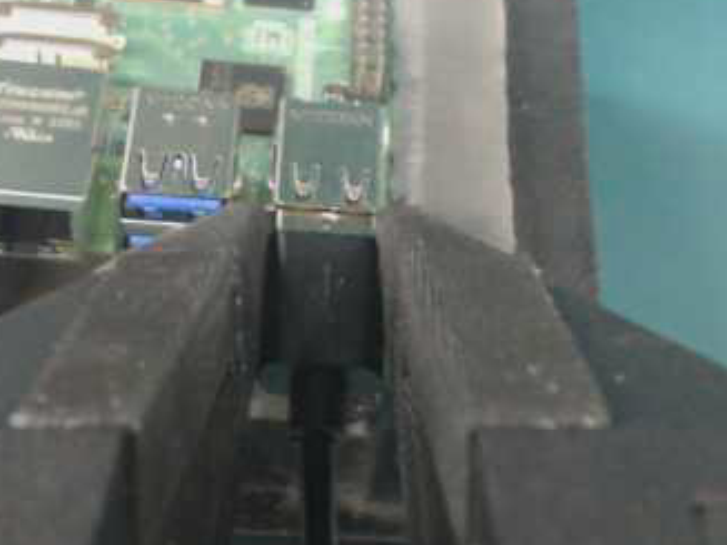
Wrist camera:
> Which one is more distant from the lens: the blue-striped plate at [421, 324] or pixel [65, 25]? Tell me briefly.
I don't see the blue-striped plate anywhere in the frame.
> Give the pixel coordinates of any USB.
[327, 288]
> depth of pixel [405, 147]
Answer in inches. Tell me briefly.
I'd say 7.8 inches.
